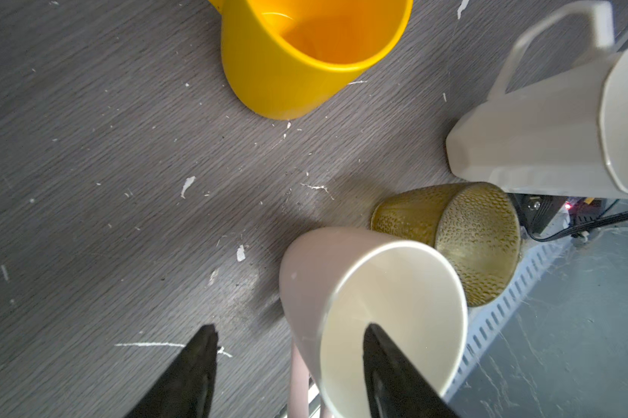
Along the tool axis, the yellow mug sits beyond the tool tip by 160 millimetres.
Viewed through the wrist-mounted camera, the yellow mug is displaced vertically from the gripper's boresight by 117 millimetres up.
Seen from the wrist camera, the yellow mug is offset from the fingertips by 9 millimetres right.
